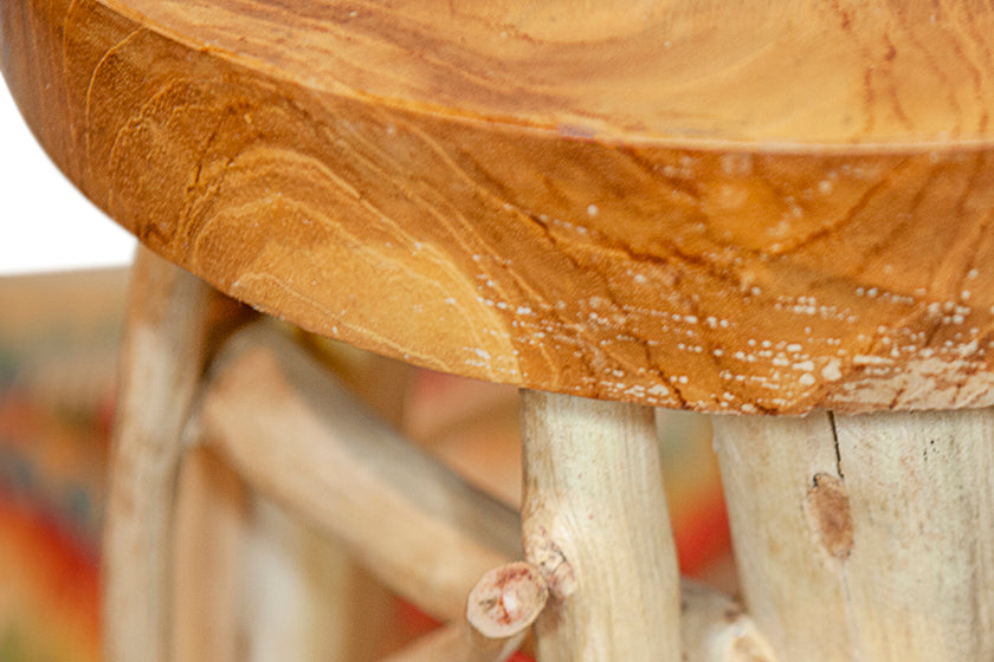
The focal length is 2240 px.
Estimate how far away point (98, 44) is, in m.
0.38
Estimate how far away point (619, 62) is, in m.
0.35
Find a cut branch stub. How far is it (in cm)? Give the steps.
Location: (507, 599)
Edges: (472, 625), (542, 573)
Apparent size = √((542 − 472)² + (625 − 573)²) = 87 px
Actual size ≈ 1.5 cm
Depth = focal length × actual size / apparent size = 2240 × 1.5 / 87 = 38.6 cm
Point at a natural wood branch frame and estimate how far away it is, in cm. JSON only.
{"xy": [441, 523], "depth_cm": 45.9}
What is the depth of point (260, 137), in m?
0.36
